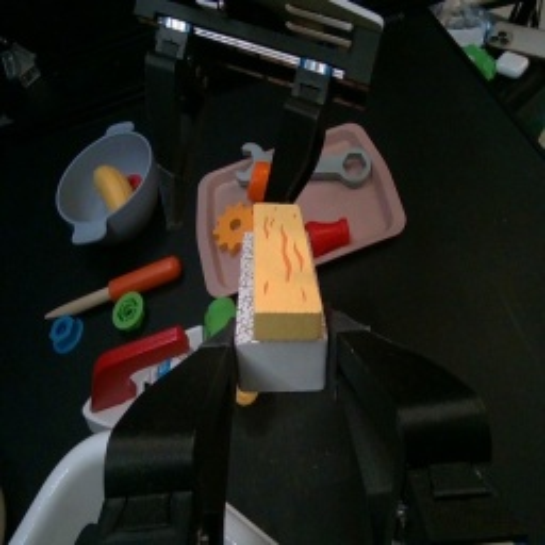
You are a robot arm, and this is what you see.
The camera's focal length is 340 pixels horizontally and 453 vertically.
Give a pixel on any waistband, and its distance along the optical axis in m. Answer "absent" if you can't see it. absent
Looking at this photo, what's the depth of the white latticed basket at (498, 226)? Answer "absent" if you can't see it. absent
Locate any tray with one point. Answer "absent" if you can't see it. (322, 203)
